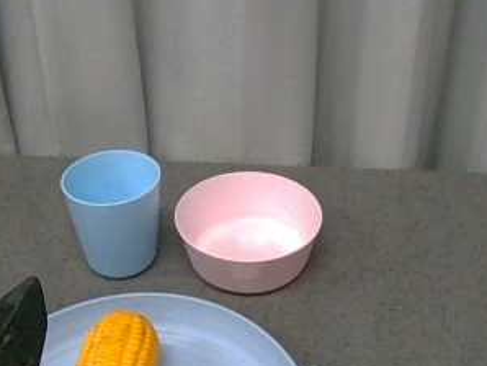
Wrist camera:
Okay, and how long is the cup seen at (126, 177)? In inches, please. That's around 4.1 inches.
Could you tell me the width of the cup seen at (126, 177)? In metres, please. Just about 0.066 metres.
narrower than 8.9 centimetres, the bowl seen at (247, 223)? no
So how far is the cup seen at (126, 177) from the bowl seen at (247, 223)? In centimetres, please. I get 11.6 centimetres.
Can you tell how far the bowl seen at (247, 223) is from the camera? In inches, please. Somewhere near 23.0 inches.
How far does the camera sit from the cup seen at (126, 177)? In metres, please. About 0.552 metres.
